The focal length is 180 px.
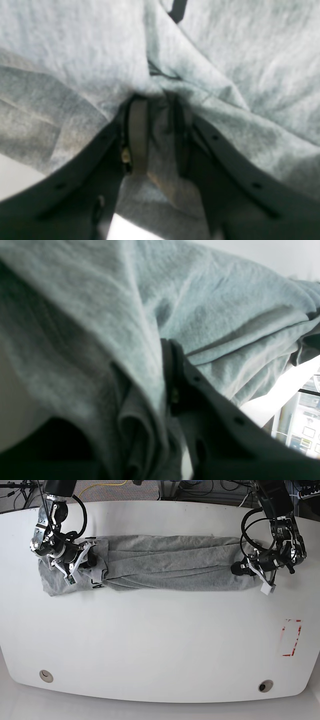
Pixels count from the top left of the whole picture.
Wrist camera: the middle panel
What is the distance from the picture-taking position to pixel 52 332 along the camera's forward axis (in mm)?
70

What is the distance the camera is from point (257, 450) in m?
0.05

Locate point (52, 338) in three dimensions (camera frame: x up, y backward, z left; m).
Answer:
(0.009, -0.070, 0.043)

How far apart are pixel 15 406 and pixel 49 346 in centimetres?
3.2

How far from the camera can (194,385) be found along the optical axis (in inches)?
3.15

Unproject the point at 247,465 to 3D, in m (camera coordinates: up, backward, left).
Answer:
(-0.025, -0.044, -0.021)

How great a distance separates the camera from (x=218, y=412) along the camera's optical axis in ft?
0.22

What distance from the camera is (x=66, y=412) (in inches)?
2.51

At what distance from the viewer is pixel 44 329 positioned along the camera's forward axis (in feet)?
0.23

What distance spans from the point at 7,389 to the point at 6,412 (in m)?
0.01

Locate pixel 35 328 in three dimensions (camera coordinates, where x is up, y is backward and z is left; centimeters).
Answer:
(1.3, -6.8, 4.8)

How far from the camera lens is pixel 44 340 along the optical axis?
70mm

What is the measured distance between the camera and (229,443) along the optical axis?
2.31 inches

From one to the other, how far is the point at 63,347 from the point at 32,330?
0.042 ft

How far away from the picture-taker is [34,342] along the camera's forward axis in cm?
6.8
